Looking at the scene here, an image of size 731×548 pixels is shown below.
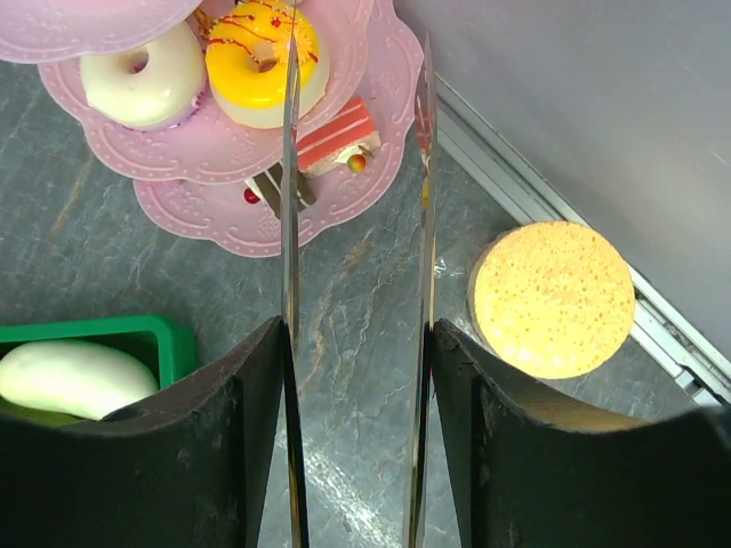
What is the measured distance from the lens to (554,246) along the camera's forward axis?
304 mm

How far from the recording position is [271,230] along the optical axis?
360 millimetres

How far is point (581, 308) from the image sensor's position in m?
0.300

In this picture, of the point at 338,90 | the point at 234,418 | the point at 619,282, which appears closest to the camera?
the point at 234,418

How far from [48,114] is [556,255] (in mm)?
452

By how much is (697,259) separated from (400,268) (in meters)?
0.201

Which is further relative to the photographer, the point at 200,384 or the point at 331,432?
the point at 331,432

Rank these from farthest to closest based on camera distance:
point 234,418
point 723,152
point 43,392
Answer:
point 43,392, point 723,152, point 234,418

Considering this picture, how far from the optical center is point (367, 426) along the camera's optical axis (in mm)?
357

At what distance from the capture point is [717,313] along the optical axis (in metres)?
0.315

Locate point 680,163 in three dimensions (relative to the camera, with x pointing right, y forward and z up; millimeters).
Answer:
(166, 233, 59)

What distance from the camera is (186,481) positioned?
0.214 feet

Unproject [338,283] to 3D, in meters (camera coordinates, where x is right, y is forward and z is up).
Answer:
(-0.020, 0.364, -0.007)

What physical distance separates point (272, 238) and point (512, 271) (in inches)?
7.27

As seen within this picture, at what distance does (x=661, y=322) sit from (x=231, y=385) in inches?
13.79

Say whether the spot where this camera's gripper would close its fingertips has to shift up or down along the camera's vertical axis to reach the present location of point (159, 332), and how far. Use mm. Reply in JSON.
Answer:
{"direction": "down", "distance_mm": 23}

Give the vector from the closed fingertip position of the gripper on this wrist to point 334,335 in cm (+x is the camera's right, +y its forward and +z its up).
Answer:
(-2.2, 21.4, -3.1)

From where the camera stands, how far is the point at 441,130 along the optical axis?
1.180 ft

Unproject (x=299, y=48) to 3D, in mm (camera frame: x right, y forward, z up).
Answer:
(-34, 234, 119)

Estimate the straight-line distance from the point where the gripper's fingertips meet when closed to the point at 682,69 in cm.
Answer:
17.6

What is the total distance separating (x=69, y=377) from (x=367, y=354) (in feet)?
0.713

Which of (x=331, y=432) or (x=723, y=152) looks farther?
(x=331, y=432)

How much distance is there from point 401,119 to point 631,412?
28.0cm

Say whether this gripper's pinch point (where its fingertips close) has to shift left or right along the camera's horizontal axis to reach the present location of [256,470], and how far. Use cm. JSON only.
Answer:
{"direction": "left", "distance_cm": 2.4}

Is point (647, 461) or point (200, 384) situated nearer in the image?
point (647, 461)

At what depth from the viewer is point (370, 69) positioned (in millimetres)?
338

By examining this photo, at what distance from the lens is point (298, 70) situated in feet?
0.768
